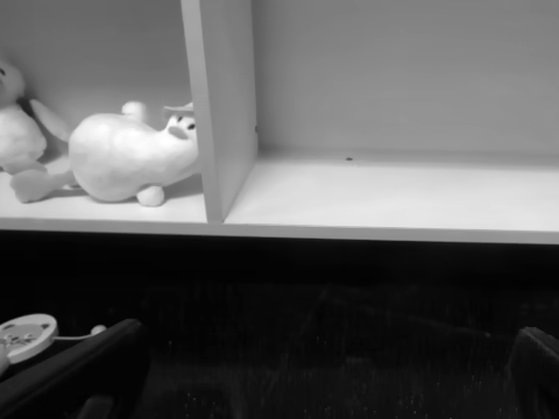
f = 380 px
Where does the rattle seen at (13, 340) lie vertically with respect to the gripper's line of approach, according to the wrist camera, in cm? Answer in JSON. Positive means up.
{"up_cm": -15.1}
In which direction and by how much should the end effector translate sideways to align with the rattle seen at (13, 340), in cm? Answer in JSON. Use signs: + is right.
{"right_cm": -24.7}
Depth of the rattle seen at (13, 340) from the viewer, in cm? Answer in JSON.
{"value_cm": 29.2}
